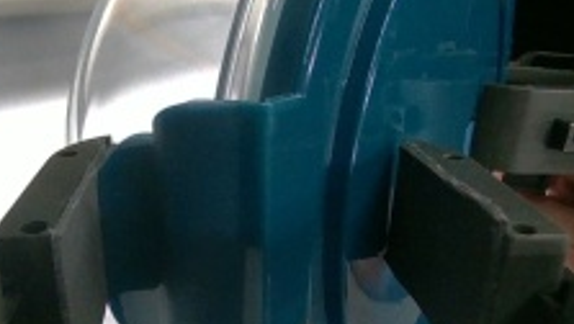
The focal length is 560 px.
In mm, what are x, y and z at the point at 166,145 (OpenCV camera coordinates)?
(-20, -3, 89)

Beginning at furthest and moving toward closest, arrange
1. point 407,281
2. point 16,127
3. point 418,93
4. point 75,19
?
point 75,19 → point 16,127 → point 418,93 → point 407,281

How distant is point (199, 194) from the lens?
0.291ft

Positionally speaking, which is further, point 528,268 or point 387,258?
point 387,258

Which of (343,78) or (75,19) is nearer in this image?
(343,78)

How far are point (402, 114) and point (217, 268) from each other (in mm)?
57

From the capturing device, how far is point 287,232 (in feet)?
0.299

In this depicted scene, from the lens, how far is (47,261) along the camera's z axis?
72mm

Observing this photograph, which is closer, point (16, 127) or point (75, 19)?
point (16, 127)

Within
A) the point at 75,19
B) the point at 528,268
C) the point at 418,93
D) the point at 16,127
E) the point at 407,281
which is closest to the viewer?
the point at 528,268

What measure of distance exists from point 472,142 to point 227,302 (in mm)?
114

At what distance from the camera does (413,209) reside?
0.358 ft

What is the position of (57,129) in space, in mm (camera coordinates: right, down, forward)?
(-107, -15, 251)

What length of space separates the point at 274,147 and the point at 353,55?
1.09 inches

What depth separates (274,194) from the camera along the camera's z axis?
3.41 inches

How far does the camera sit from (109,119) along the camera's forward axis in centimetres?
15.1

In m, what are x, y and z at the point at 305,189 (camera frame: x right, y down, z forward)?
(0.003, 0.005, 0.094)

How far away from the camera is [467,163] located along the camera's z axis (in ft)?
0.340

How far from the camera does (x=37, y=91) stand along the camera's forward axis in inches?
9.95

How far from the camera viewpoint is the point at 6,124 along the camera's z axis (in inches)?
9.19

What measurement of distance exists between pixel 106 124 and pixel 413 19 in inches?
3.28
